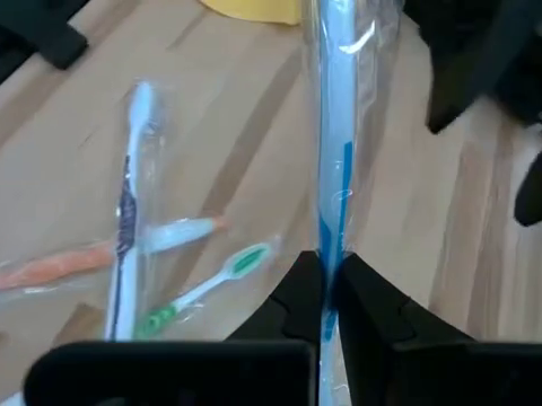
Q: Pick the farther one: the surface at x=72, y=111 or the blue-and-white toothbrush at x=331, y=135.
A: surface at x=72, y=111
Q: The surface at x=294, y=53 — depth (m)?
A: 0.306
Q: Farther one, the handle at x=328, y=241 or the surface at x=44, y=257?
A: surface at x=44, y=257
